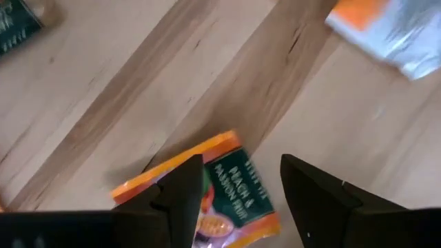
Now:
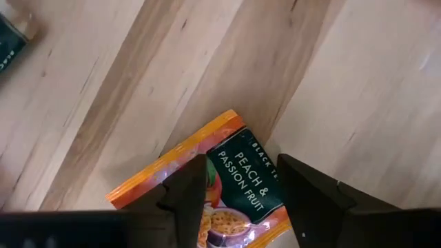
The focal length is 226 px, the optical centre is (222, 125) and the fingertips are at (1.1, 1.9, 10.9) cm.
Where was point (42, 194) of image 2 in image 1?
[29, 175]
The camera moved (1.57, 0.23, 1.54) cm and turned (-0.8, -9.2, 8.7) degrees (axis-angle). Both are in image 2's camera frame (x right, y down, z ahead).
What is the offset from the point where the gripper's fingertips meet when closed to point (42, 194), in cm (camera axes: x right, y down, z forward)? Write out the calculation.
Same point in image 1: (29, 175)
Lens distortion: small
With the camera's turn undone = (29, 175) rotated by (0.8, 9.2, -8.7) degrees = (93, 189)
Disparity in x = 93 - 42 = 51 px
Pixels from centre = 93 - 222 = -129 px
Depth = (focal length · move right - pixels from centre · move ahead) / disparity = (226 · 1.57 - (-129) · 1.54) / 51 = (354.82 - (-198.66)) / 51 = 553.48 / 51 = 10.9 cm
Right of the camera ≈ -8.9 cm
Down from the camera ≈ 3.4 cm
Offset = (right, down, depth) - fingertips = (-8.9, 3.4, 10.9) - (1.1, 1.9, 10.9) = (-10.0, 1.5, 0.0) cm
Is that point where the fingertips would close? no
